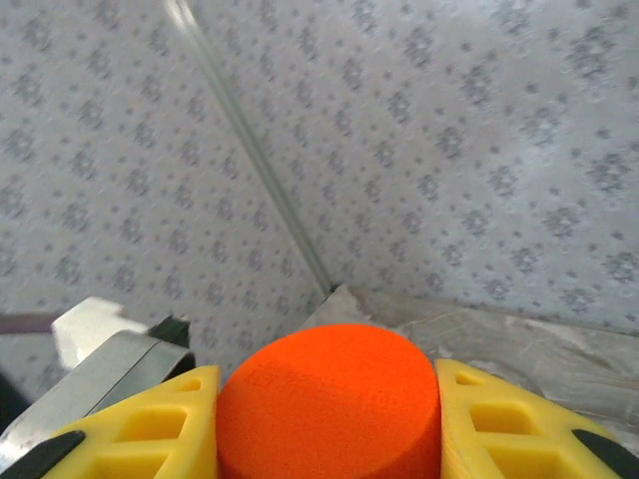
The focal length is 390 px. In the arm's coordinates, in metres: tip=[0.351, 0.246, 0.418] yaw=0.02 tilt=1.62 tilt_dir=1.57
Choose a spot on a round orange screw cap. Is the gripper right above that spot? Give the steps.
Round orange screw cap: at (335, 401)
Going straight down, the gripper lands at: (325, 387)
Offset right in the image ~ 0.007 m
Offset up in the image ~ -0.017 m
Image right, in the arm's axes = (cos(yaw), sin(yaw)) = (cos(0.02), sin(0.02)) = (1.000, 0.020)
Image up, in the arm's axes = (-sin(yaw), cos(yaw)) = (-0.020, 1.000)
Move = offset right * image right + offset up * image up = 0.007 * (1.000, 0.020) + (-0.017) * (-0.020, 1.000) = (0.007, -0.017) m
Goal = tip + move = (0.351, 0.246) + (0.007, -0.017) = (0.358, 0.229) m
Distance to move = sqrt(0.007**2 + (-0.017)**2) = 0.018 m
Lined up (within 0.02 m)? 0.018 < 0.02, so yes
